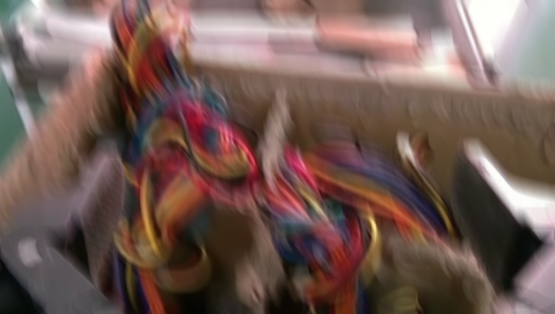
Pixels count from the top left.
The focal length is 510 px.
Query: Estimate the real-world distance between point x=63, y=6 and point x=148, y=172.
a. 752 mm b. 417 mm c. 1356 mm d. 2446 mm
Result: c
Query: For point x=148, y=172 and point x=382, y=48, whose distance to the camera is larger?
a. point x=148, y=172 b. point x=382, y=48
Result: b
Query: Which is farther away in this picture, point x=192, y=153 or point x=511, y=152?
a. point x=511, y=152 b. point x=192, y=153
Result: a
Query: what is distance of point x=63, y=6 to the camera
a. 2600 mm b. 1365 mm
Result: b
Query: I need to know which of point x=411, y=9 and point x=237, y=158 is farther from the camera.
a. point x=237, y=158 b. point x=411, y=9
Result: b
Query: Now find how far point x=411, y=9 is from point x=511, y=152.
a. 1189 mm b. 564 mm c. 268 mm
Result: a
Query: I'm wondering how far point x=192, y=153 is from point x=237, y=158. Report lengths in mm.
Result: 17 mm
